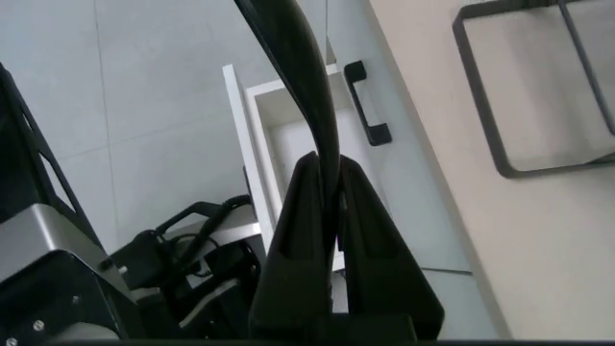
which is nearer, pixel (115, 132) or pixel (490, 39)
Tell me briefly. Closer: pixel (490, 39)
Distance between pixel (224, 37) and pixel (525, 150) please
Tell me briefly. 1.179 metres
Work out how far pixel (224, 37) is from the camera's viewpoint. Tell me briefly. About 1.163 metres.
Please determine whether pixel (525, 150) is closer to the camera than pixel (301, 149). yes
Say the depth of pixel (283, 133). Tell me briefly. 0.661 metres.
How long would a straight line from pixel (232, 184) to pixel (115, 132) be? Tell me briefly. Estimated: 0.495 metres.
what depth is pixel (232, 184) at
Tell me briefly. Somewhere near 1.044 metres.
